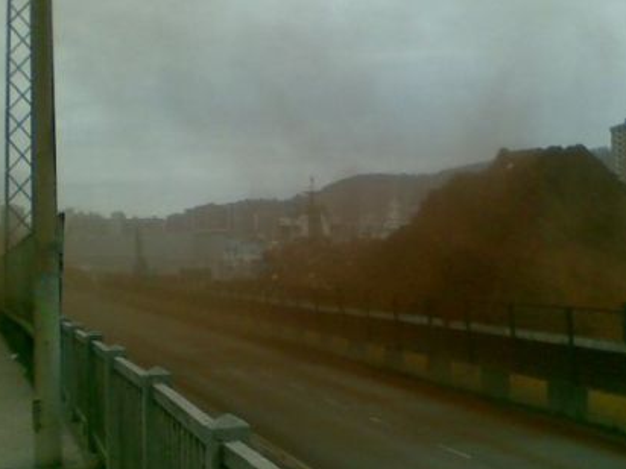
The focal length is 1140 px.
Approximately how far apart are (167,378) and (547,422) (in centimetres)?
1039

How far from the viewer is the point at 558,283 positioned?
114 ft

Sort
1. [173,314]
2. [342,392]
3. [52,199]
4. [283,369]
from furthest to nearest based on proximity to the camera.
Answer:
[173,314] > [283,369] > [342,392] > [52,199]

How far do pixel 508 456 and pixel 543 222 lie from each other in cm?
2575

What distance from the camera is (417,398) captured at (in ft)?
60.9

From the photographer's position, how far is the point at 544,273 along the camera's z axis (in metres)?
35.4

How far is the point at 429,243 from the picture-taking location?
136 ft

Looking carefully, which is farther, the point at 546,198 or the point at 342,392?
the point at 546,198

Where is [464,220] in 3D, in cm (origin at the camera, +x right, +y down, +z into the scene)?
(543, -49, 4067)

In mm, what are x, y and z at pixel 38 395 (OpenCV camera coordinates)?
(-2322, 1366, 9726)

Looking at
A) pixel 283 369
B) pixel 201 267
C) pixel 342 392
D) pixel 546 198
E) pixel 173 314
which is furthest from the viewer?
pixel 201 267

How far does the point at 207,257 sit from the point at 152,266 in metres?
11.4

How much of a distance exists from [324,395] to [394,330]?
5085 millimetres

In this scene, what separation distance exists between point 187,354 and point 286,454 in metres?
14.9

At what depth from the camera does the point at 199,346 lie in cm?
3049

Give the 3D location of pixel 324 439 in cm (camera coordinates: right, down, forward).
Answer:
(14, 256, 1417)

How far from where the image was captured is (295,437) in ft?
47.2

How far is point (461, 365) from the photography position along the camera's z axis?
2012 centimetres

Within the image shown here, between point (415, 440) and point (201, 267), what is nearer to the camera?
point (415, 440)

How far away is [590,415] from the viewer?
15411mm

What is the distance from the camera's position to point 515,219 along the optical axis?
38521 millimetres

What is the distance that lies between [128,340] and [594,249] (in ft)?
49.0

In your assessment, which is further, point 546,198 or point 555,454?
point 546,198
